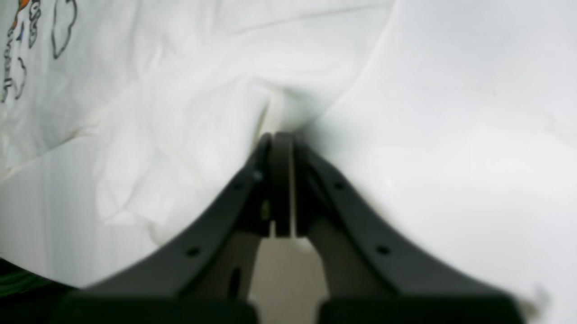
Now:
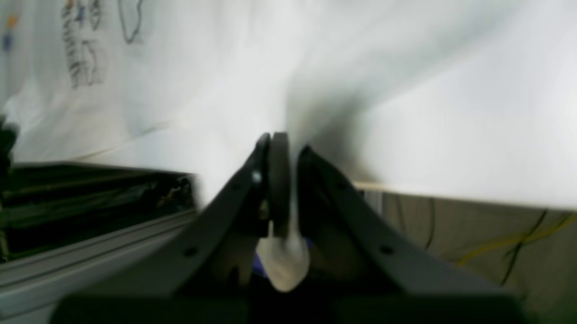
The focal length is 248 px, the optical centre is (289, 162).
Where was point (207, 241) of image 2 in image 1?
on the gripper
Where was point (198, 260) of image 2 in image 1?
on the gripper
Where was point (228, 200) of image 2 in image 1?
on the gripper
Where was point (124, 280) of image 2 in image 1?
on the gripper
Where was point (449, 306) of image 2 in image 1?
on the gripper
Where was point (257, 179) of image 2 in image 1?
on the gripper
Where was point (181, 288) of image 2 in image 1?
on the gripper
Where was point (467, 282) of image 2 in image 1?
on the gripper
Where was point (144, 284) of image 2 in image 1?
on the gripper
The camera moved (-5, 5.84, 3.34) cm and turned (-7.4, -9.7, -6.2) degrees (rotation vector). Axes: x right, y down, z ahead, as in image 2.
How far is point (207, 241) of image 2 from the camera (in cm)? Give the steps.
In image 1: it moves with the camera, so can't triangulate
Depth by eye ≈ 6.2 cm
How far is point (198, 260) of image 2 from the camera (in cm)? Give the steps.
In image 1: it moves with the camera, so can't triangulate
Depth by eye ≈ 5.6 cm
